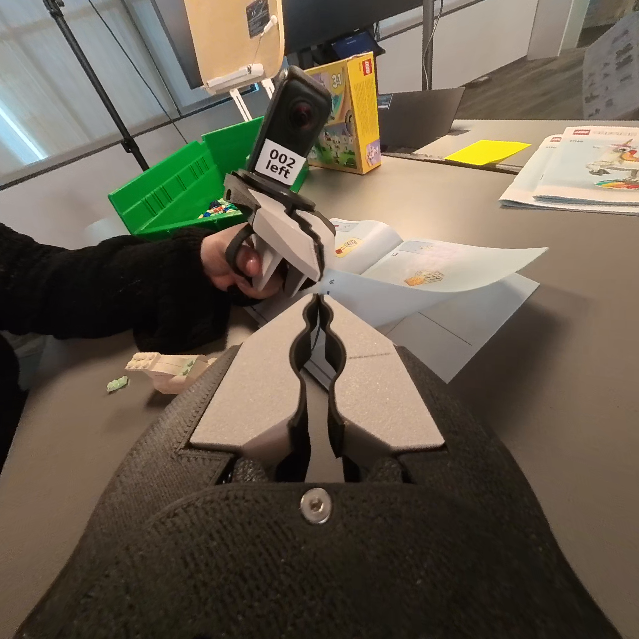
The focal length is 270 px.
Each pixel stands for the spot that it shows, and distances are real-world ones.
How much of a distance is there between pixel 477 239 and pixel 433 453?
10.08 inches

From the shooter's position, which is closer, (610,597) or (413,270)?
(610,597)

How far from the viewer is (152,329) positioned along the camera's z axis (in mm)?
287

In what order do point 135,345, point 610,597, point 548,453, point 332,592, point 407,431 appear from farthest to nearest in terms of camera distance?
point 135,345, point 548,453, point 610,597, point 407,431, point 332,592

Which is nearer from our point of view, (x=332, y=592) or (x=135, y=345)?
(x=332, y=592)

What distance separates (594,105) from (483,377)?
96.75 inches

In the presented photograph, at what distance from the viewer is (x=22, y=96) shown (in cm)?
191.9

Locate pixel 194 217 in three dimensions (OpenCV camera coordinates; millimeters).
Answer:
(-225, -184, 483)

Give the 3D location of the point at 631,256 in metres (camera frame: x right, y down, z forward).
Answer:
(0.232, -0.047, 0.199)

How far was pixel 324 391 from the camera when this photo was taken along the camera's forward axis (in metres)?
0.188

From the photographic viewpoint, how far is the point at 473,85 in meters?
3.452

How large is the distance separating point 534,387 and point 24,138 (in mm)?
3305

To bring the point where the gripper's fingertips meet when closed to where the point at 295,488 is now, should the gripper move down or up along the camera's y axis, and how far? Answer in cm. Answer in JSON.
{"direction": "down", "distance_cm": 4.7}

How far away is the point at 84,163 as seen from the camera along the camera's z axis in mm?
2210

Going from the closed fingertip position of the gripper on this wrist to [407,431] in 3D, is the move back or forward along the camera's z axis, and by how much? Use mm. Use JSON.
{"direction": "back", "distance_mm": 86}

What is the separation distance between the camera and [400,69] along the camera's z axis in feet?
9.902

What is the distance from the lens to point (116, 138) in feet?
7.383

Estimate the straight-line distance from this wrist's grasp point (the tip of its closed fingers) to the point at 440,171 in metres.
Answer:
0.346

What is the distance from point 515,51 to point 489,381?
18.495ft

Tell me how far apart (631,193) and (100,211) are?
10.608 feet

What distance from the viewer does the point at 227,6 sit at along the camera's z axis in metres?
0.512

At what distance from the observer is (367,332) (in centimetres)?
10.3

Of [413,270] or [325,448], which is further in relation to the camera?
[413,270]

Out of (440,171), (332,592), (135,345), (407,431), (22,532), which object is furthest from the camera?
(440,171)

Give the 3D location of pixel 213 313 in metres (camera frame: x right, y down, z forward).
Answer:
(-0.105, -0.006, 0.265)

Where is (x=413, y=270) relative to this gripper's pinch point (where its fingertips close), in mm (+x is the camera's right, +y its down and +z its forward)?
(84, -30, 86)

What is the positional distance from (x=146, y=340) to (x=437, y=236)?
0.313 m
